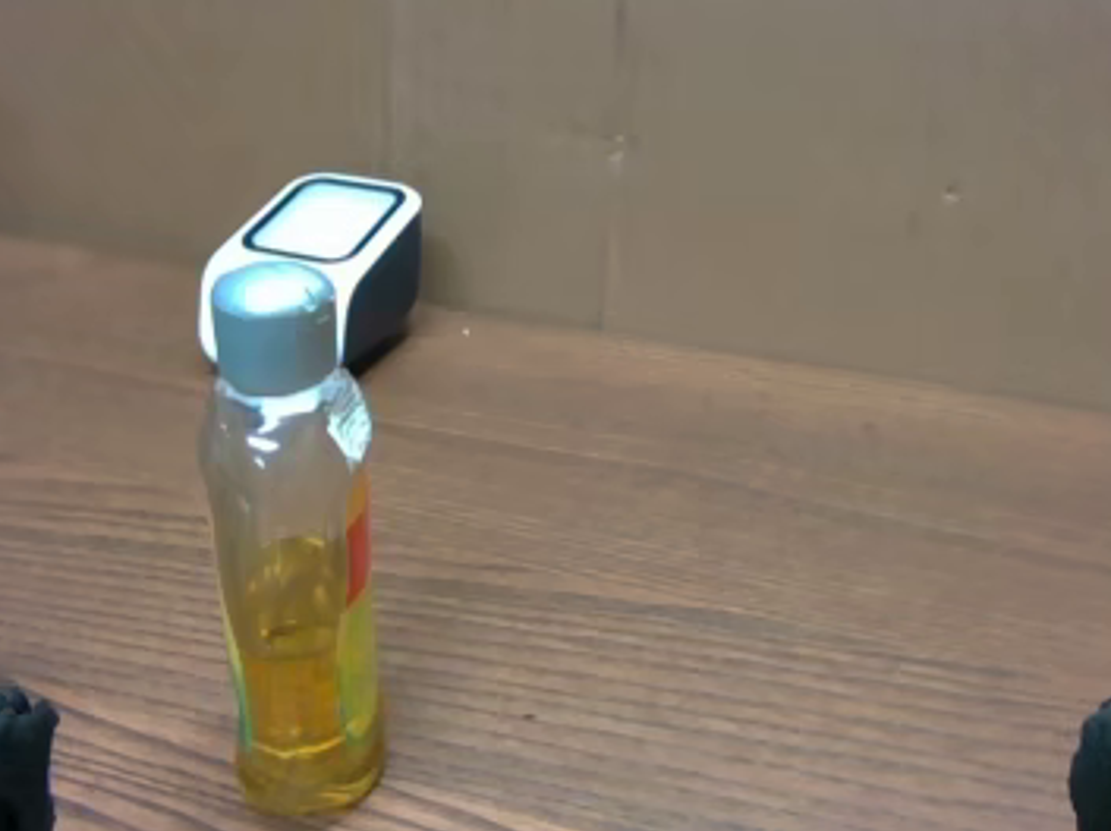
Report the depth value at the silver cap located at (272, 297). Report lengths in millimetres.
254 mm
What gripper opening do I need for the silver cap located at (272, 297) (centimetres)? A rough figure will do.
3 cm
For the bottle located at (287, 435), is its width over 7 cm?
no
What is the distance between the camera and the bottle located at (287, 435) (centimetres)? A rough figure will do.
26 cm
